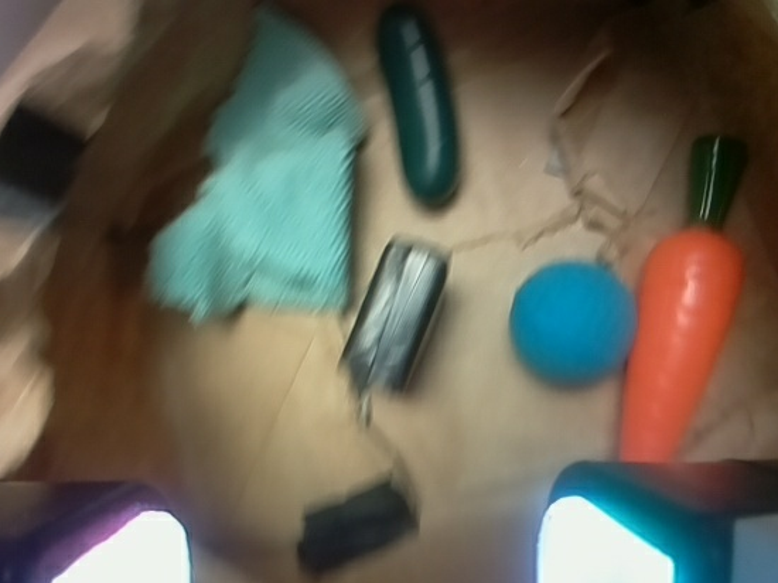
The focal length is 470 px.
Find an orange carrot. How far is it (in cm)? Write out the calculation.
Location: (682, 333)
Endpoints: (639, 288), (731, 315)
Apparent size = sqrt((731 - 639)**2 + (315 - 288)**2) = 96 px
Actual size ~ 2.8 cm
Distance = focal length * actual size / apparent size = 470 * 2.8 / 96 = 13.7 cm
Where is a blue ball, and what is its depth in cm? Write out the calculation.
Location: (572, 324)
Endpoints: (572, 261), (572, 387)
Apparent size = 387 - 261 = 126 px
Actual size ~ 4.0 cm
Distance = focal length * actual size / apparent size = 470 * 4.0 / 126 = 14.9 cm
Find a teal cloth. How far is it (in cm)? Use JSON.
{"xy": [263, 184], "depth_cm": 17.0}
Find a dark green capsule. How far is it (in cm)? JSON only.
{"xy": [419, 102], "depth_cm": 16.7}
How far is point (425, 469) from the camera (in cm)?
18.4
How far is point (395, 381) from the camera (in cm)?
15.5
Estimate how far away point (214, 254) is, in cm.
18.0
